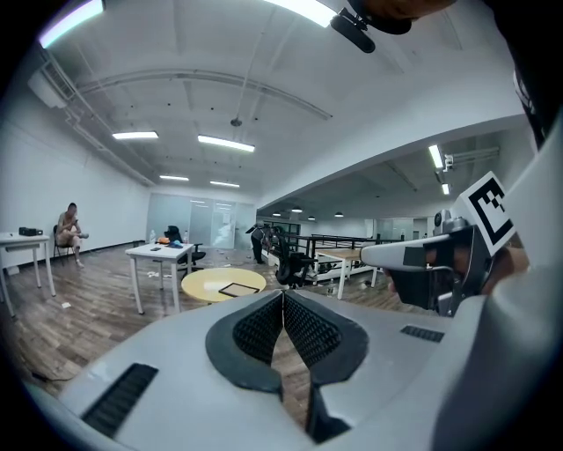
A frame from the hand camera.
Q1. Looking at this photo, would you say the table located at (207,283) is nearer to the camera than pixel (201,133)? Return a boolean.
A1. true

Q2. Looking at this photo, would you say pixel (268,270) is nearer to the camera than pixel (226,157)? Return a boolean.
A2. true

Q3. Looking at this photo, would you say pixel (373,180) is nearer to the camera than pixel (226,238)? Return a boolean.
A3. true

